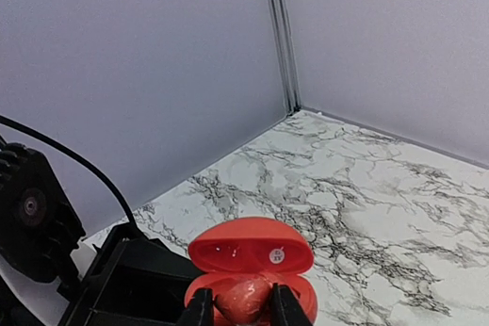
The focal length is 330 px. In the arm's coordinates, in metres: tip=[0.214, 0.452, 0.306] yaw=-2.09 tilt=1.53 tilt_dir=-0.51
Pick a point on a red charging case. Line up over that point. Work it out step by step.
Red charging case: at (249, 246)
Where the gripper would land: (247, 310)
Error right in the picture ≈ 0.003 m
Error up in the picture ≈ 0.020 m
Picture right, in the arm's axes = (cos(yaw), sin(yaw)) = (cos(-2.09), sin(-2.09)) = (-0.496, -0.868)
Picture up, in the arm's axes = (-sin(yaw), cos(yaw)) = (0.868, -0.496)
Move = error right * picture right + error up * picture up = 0.003 * (-0.496, -0.868) + 0.020 * (0.868, -0.496) = (0.016, -0.013) m
New position = tip + move = (0.214, 0.452) + (0.016, -0.013) = (0.230, 0.439) m
Length of the move = sqrt(0.016^2 + (-0.013)^2) = 0.021 m
Already lined up (within 0.02 m)? 0.021 >= 0.02, so no
